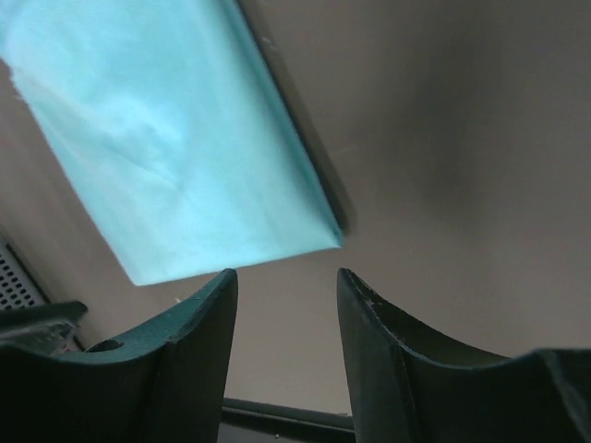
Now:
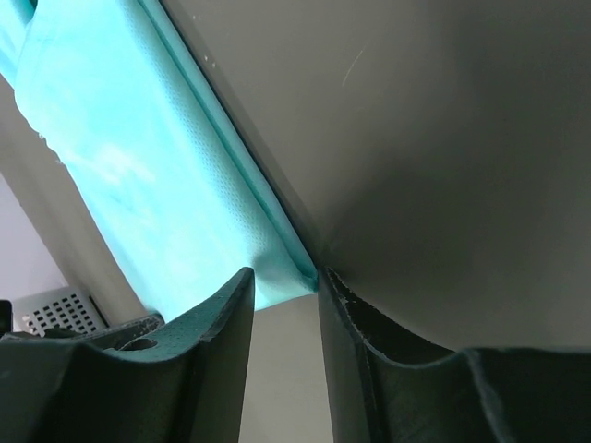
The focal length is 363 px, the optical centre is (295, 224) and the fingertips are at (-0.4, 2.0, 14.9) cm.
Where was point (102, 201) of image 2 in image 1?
[85, 149]
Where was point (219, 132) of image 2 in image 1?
[266, 95]
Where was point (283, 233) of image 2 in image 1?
[318, 194]
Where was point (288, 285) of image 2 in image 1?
[309, 239]
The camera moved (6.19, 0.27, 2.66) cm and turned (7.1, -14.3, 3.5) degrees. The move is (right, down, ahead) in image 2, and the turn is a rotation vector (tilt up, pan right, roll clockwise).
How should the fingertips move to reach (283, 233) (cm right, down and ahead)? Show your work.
Same point in image 1: (318, 194)
Lens distortion: small
With the camera's turn undone = (318, 194) rotated by (-7.1, 14.3, -3.5) degrees = (412, 235)
Disparity in x = 412 - 283 = 129 px
Pixels from centre = 412 - 295 = 117 px
Depth = (focal length * move right - pixels from centre * move ahead) / disparity = (363 * 6.19 - 117 * 2.66) / 129 = (2246.97 - 311.22) / 129 = 1935.75 / 129 = 15.0 cm
Right of the camera = (x - centre x) * depth / focal length = (283 - 295) * 15.0 / 363 = -0.5 cm
Down from the camera = (y - centre y) * depth / focal length = (233 - 224) * 15.0 / 363 = 0.4 cm
From the fingertips = (right, down, depth) - fingertips = (-0.5, 0.4, 15.0) - (-0.4, 2.0, 14.9) = (-0.1, -1.6, 0.1) cm
Would the fingertips close on that exact spot? maybe
